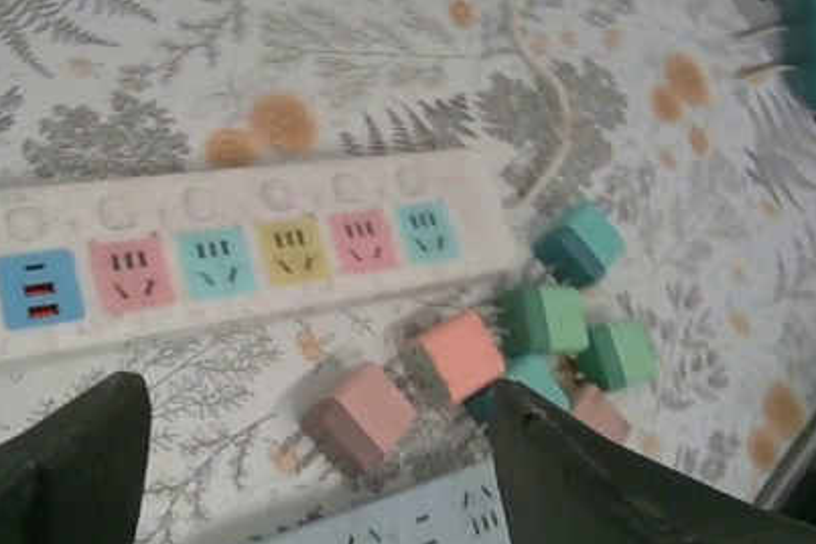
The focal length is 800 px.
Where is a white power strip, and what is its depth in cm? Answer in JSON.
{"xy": [228, 238], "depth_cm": 39.5}
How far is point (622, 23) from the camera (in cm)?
62.1
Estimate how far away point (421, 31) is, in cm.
53.1
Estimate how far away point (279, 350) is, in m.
0.421
